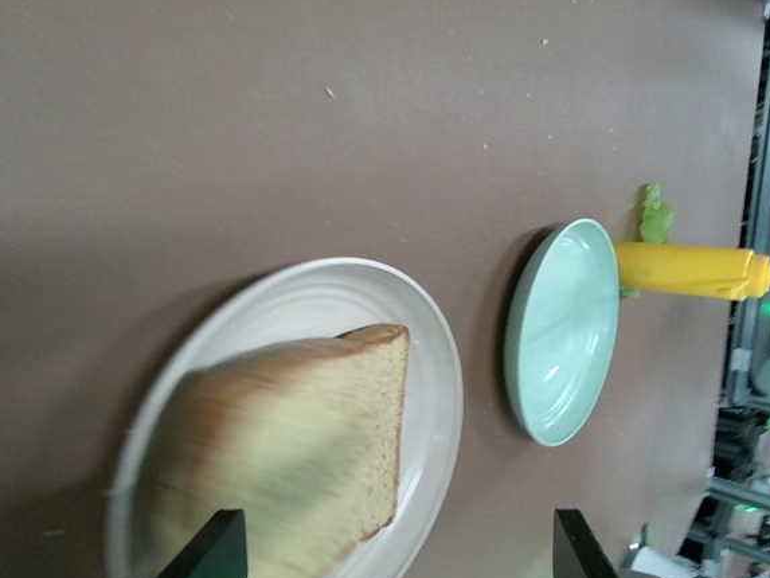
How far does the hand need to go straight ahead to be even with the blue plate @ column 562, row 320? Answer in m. 0.327 m along the approach axis.
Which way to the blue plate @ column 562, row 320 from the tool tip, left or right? Pretty sure it's right.
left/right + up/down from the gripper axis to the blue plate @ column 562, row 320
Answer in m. The gripper should go 0.129 m to the right and 0.036 m up.
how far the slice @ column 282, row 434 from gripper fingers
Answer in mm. Close to 89 mm.
